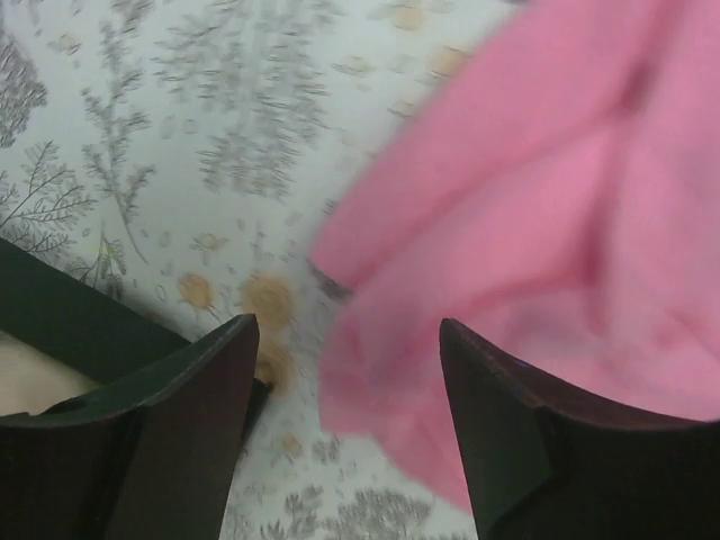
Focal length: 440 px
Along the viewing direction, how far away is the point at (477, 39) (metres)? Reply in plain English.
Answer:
The distance between the lens and the point at (477, 39) is 0.177 m.
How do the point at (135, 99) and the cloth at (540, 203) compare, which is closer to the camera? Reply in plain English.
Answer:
Between the point at (135, 99) and the cloth at (540, 203), the one closer to the camera is the cloth at (540, 203).
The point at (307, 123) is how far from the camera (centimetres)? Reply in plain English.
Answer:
From the viewpoint of this photo, the point at (307, 123) is 19.7 cm away.
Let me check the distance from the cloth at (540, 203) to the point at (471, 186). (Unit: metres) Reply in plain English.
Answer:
The distance separating the cloth at (540, 203) and the point at (471, 186) is roughly 0.029 m.
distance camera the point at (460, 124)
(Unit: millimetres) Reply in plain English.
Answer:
The range from the camera to the point at (460, 124) is 177 mm.
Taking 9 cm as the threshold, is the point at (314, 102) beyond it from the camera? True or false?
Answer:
true
